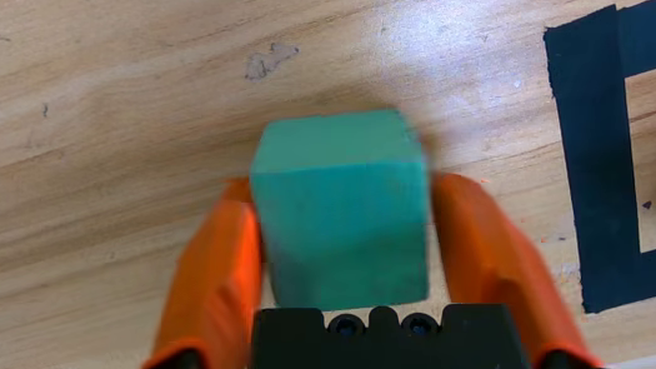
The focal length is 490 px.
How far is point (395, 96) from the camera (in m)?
0.15
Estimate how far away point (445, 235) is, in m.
0.12
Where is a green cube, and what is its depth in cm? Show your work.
Position in the image: (339, 180)
Opposite edges: (259, 219), (428, 203)
Size in the image = sqrt((428 - 259)**2 + (219 - 203)**2) = 170 px
Actual size ~ 3.9 cm
Depth = focal length * actual size / size in the image = 490 * 3.9 / 170 = 11.2 cm
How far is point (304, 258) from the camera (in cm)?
11.8
